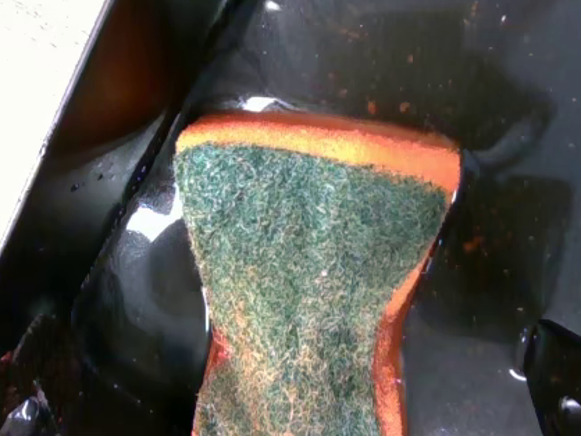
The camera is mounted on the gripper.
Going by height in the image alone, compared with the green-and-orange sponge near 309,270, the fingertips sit lower.
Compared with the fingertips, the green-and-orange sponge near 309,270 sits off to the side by 0.2 centimetres right.
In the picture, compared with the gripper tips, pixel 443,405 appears lower.
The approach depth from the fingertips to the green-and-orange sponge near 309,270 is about 0.6 centimetres.
